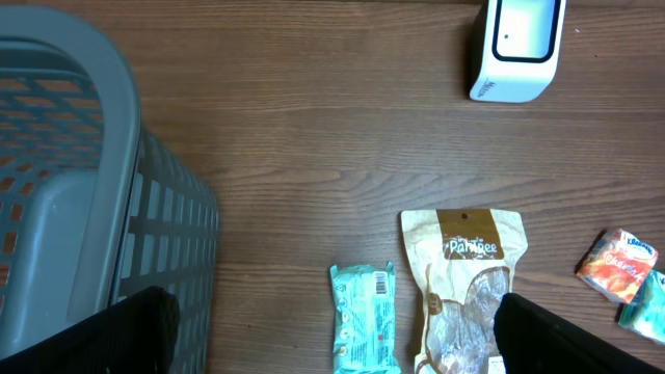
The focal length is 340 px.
Q: I want to know how far the point at (43, 225) is from the camera.
A: The point at (43, 225) sits about 38.4 centimeters away.
Q: Does the point at (397, 115) sit beyond the 30 centimeters mark from the camera?
A: Yes
Q: What distance is the point at (117, 88) from the camera at?
A: I'd say 13.4 centimeters.
Q: depth from camera for the point at (253, 205)
A: 43.5 centimeters or so.
Q: Say the depth of the point at (246, 119).
A: Somewhere near 45.5 centimeters.
Q: How much distance separates the camera from the point at (408, 51)?
A: Close to 47.1 centimeters.
Q: Could you estimate how far the point at (350, 100) is from the camera?
A: The depth is 45.9 centimeters.
